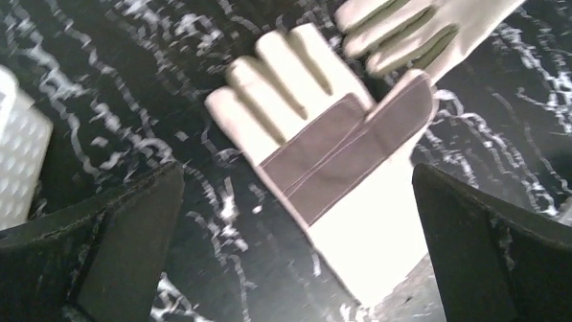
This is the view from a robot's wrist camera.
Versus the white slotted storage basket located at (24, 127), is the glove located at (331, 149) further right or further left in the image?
Right

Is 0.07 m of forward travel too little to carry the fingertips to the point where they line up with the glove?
Yes

